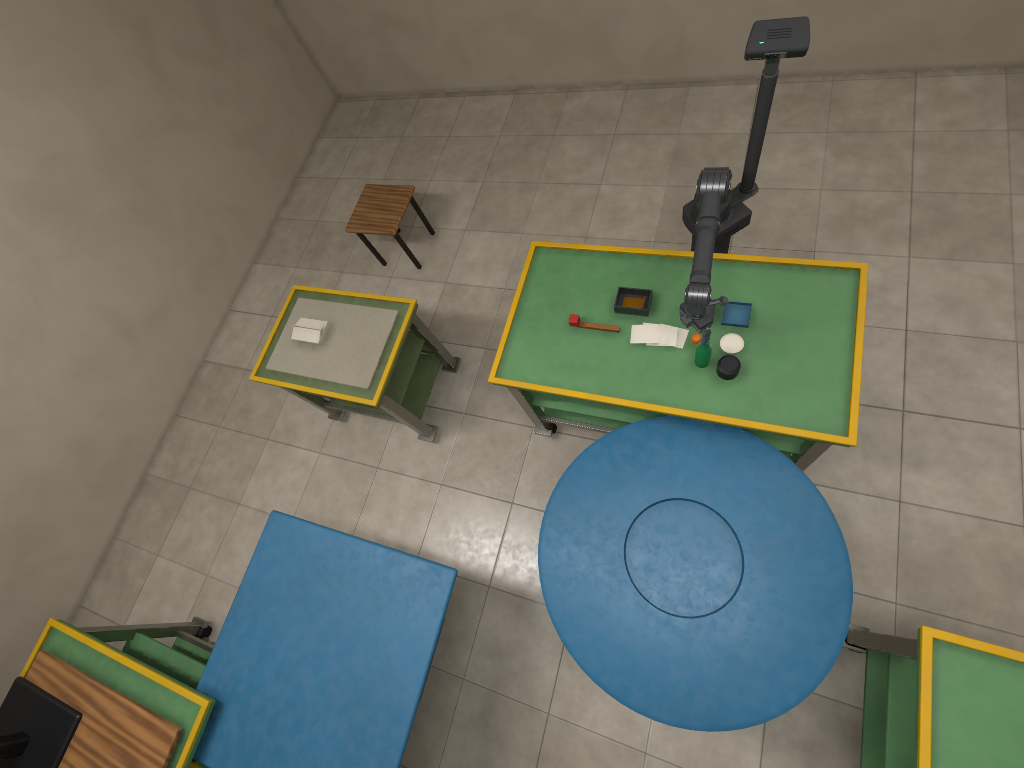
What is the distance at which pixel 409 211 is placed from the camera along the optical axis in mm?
3897

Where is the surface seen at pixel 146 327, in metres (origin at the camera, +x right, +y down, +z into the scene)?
(-2.499, -0.386, 3.445)

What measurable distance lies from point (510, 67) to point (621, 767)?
452.8cm

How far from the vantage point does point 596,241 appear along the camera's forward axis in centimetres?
332.5

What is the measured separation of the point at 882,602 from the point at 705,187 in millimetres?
1957

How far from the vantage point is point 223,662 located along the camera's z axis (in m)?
2.081

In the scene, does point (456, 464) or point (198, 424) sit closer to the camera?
point (456, 464)

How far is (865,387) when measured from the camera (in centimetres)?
254.8

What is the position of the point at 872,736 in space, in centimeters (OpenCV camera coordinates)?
(135.6, 132.6, 189.6)

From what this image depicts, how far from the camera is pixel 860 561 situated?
227.8cm

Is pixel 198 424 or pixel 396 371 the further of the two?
pixel 198 424

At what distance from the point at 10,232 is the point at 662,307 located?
3416 millimetres

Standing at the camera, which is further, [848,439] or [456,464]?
[456,464]

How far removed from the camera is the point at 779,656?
158.2 cm

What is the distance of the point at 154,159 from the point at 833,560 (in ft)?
14.158

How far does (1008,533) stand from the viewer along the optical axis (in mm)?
2175

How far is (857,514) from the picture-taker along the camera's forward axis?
235.0 cm

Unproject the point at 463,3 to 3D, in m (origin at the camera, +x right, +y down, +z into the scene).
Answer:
(-0.343, -2.692, 3.565)

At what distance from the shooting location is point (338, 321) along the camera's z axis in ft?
8.689

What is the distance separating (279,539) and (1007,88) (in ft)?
15.353

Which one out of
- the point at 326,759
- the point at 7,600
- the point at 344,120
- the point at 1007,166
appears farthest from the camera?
the point at 344,120

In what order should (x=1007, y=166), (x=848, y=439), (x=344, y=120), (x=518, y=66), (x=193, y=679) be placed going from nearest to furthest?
1. (x=848, y=439)
2. (x=193, y=679)
3. (x=1007, y=166)
4. (x=518, y=66)
5. (x=344, y=120)

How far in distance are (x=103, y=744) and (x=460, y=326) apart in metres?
2.590
